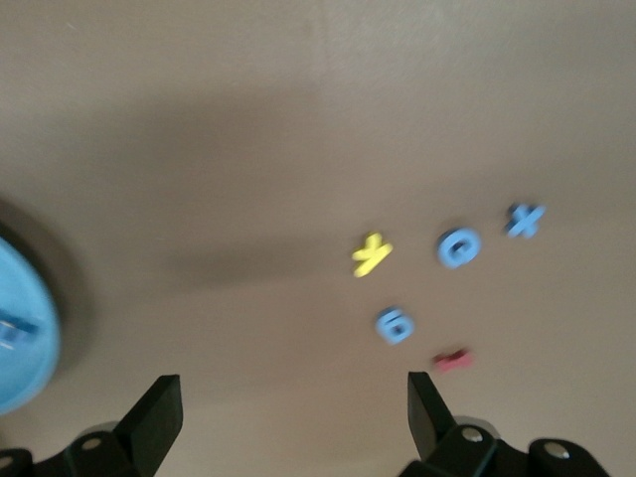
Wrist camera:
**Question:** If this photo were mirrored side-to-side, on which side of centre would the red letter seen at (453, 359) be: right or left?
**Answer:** left

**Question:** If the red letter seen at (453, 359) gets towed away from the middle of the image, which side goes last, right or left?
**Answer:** left

